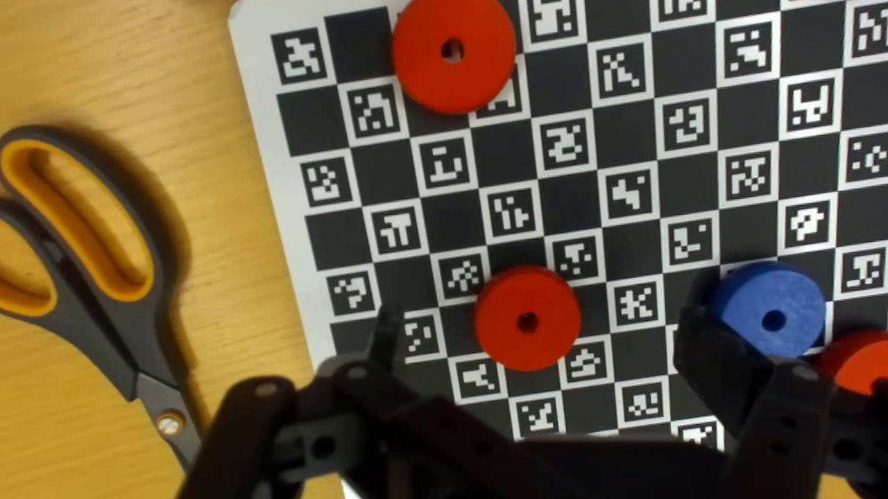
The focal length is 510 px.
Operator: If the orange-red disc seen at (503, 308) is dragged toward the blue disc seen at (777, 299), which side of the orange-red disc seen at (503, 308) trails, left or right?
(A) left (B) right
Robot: A
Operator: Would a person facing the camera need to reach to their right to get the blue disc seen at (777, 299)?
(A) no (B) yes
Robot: A
